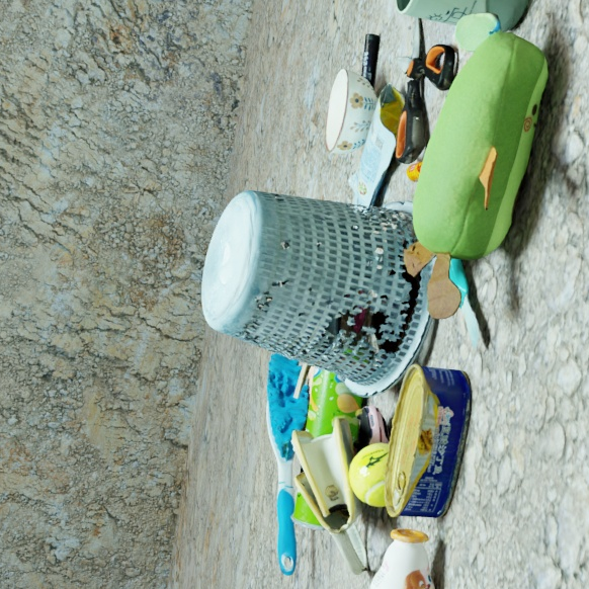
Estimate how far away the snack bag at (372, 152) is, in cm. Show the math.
Endpoints: (397, 90), (358, 205)
True span ≈ 15.9 cm
Apparent span = sqrt((397 - 358)^2 + (205 - 90)^2) = 121 px
Focal length ≈ 930 px
Depth = focal length * true span / apparent span = 930 * 15.9 / 121 = 122.2 cm
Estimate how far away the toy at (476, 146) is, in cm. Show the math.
Endpoints: (511, 31), (433, 318)
True span ≈ 25.2 cm
Apparent span = sqrt((511 - 433)^2 + (318 - 31)^2) = 297 px
Depth = focal length * true span / apparent span = 930 * 25.2 / 297 = 78.9 cm
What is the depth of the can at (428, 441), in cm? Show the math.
Endpoints: (438, 367), (417, 516)
True span ≈ 14.1 cm
Apparent span = sqrt((438 - 417)^2 + (516 - 367)^2) = 150 px
Depth = focal length * true span / apparent span = 930 * 14.1 / 150 = 87.4 cm
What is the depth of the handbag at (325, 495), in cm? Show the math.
Endpoints: (337, 416), (357, 574)
True span ≈ 18.0 cm
Apparent span = sqrt((357 - 337)^2 + (574 - 416)^2) = 159 px
Depth = focal length * true span / apparent span = 930 * 18.0 / 159 = 105.3 cm
